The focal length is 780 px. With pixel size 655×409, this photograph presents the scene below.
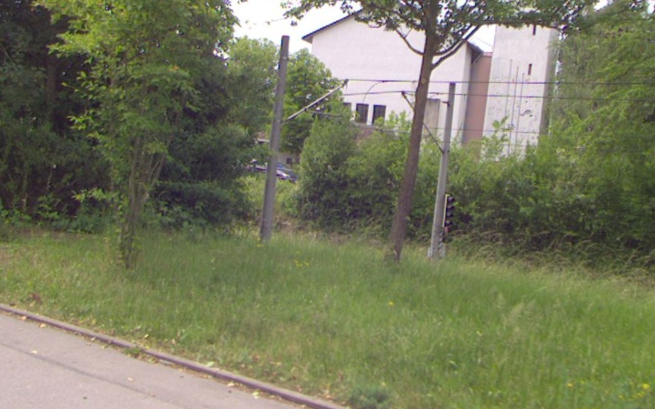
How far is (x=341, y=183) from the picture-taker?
36.7 m

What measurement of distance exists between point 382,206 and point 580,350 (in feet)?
96.4

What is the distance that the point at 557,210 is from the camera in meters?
30.5

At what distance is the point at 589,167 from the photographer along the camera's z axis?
29.5 metres

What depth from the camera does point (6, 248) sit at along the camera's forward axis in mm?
9721

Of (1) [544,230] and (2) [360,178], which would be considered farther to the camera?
(2) [360,178]

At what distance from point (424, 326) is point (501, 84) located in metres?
61.8

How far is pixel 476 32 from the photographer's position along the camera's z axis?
30.7 ft

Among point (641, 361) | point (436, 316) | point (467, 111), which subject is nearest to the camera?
point (641, 361)

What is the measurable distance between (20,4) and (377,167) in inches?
865

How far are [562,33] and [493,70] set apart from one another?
2319 inches

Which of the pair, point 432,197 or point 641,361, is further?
point 432,197

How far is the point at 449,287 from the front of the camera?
27.8ft

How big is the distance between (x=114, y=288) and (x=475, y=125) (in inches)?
2439

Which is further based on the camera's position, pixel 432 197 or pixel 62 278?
pixel 432 197

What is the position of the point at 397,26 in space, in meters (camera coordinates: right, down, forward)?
(0.94, -2.28, 10.34)

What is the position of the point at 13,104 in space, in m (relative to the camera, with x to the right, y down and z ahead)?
(-5.13, -1.58, 12.74)

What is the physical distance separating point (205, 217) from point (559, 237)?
20.0m

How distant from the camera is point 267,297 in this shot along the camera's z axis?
23.9 ft

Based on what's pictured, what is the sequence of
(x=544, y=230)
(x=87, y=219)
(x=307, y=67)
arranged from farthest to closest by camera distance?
1. (x=307, y=67)
2. (x=544, y=230)
3. (x=87, y=219)

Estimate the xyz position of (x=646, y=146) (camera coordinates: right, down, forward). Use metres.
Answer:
(11.10, -1.93, 27.16)

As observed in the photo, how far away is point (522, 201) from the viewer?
3122cm

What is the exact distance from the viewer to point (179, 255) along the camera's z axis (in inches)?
404
